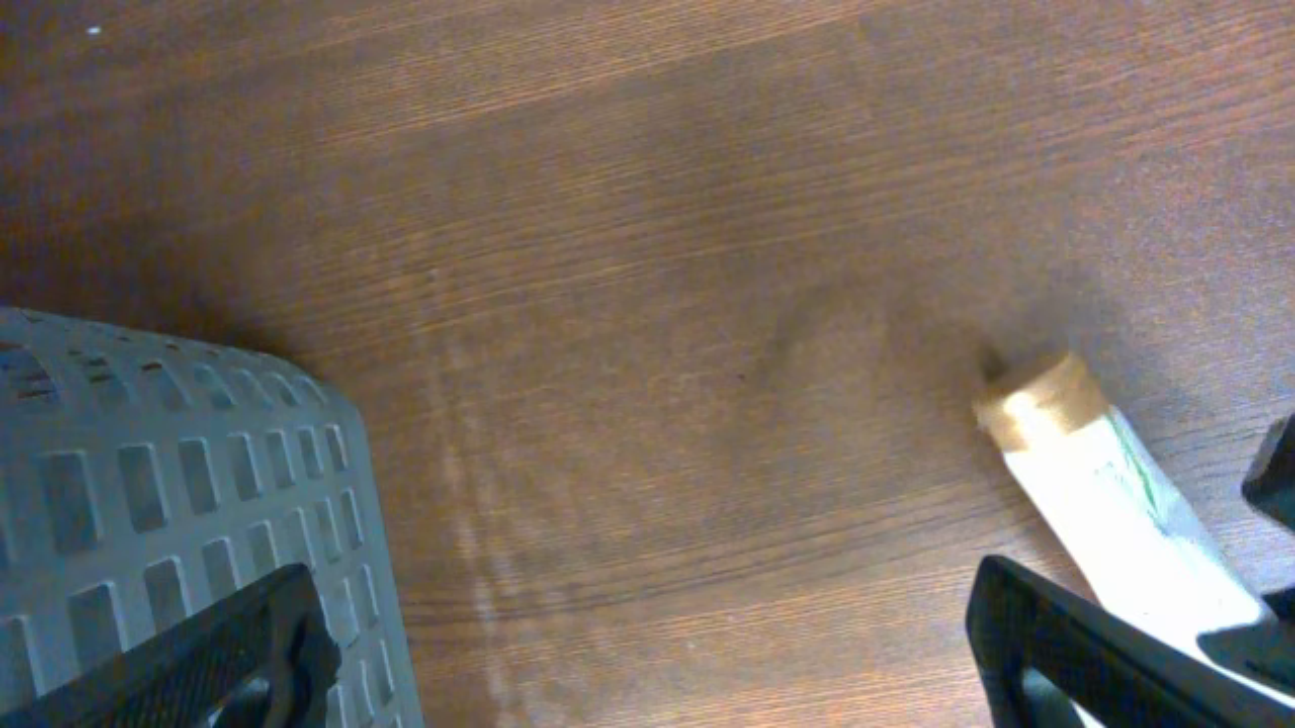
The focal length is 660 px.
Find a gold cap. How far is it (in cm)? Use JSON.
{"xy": [1045, 401], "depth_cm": 28.9}
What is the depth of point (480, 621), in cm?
35.6
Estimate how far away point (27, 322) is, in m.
0.193
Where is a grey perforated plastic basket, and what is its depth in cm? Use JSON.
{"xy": [187, 474], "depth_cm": 21.4}
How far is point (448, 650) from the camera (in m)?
0.359
